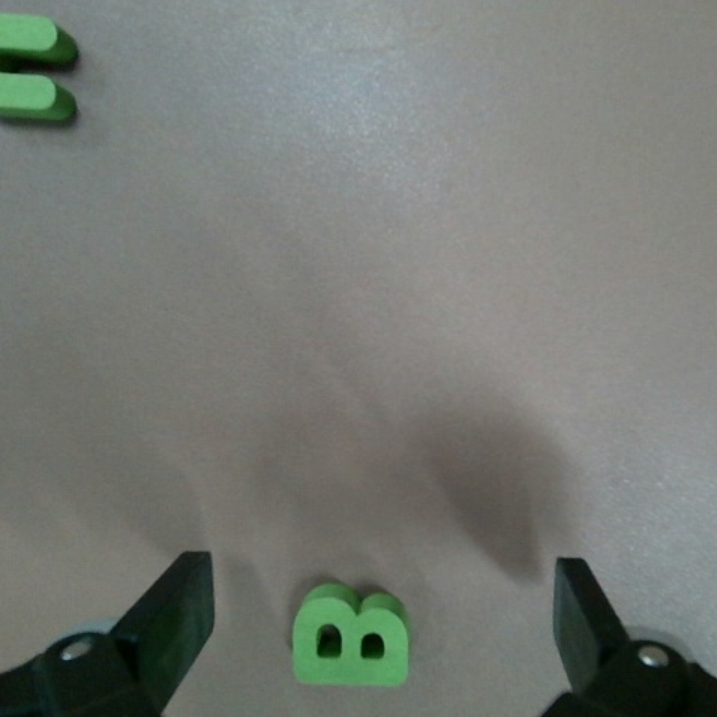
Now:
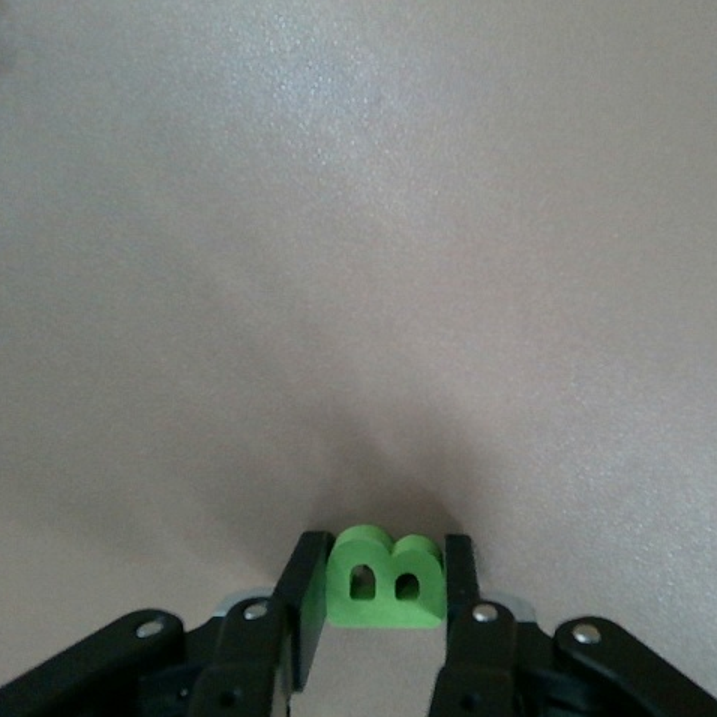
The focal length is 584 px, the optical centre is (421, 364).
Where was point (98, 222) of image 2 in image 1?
[175, 286]
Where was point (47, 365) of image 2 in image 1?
[120, 418]
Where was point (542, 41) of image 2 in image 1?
[609, 131]
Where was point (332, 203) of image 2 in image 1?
[398, 278]
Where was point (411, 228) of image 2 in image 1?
[473, 305]
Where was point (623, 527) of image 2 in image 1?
[664, 602]
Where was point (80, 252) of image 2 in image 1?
[156, 314]
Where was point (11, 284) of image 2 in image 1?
[91, 340]
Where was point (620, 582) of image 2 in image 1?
hidden
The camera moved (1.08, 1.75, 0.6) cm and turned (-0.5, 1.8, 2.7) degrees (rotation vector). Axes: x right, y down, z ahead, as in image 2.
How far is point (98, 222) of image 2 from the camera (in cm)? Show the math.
Match in image 1: (175, 286)
Lens distortion: small
With the camera's turn undone = (175, 286) rotated by (0.5, -1.8, -2.7) degrees = (149, 292)
Shift in y = 292 - 222 = 70 px
Pixels from centre = 292 - 364 = -72 px
Depth = (focal length * move down - pixels from centre * move ahead) / shift = (584 * 1.75 - (-72) * 0.6) / 70 = (1022 - (-43.2)) / 70 = 1065.2 / 70 = 15.2 cm
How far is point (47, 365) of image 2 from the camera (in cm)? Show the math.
Match in image 1: (120, 418)
Lens distortion: small
With the camera's turn undone = (120, 418) rotated by (0.5, -1.8, -2.7) degrees = (100, 429)
Shift in y = 429 - 365 = 64 px
Pixels from centre = 429 - 364 = 65 px
Depth = (focal length * move down - pixels from centre * move ahead) / shift = (584 * 1.75 - 65 * 0.6) / 64 = (1022 - 39) / 64 = 983 / 64 = 15.4 cm
